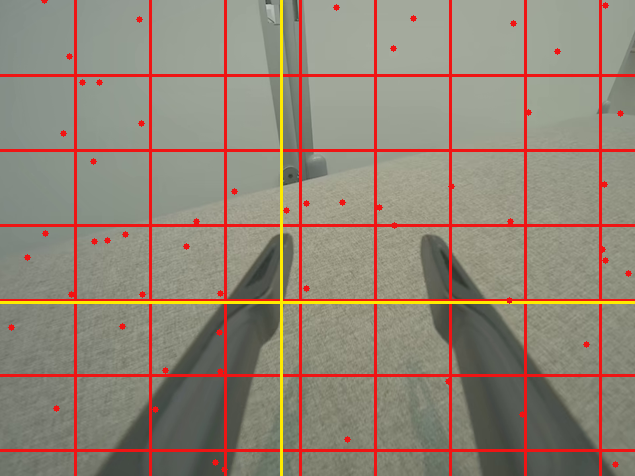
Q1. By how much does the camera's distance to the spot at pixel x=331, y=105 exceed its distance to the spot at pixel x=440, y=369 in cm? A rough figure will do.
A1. Roughly 45 centimetres farther from the camera.

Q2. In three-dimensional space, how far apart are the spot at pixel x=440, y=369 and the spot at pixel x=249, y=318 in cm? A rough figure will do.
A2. It's about 10 centimetres.

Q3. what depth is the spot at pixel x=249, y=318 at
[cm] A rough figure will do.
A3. It's about 8 centimetres away.

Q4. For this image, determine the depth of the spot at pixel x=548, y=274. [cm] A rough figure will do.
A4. The spot at pixel x=548, y=274 sits about 17 centimetres away.

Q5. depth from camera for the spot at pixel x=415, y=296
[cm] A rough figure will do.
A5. About 17 centimetres.

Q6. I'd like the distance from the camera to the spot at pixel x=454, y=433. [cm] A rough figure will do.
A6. 12 centimetres from the camera.

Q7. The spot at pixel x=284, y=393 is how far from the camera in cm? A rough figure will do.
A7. Depth: 13 centimetres.

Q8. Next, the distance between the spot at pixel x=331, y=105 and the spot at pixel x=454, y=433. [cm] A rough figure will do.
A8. About 57 centimetres, straight-line.

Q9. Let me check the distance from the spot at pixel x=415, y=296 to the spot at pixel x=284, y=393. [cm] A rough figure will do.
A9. Just about 8 centimetres.

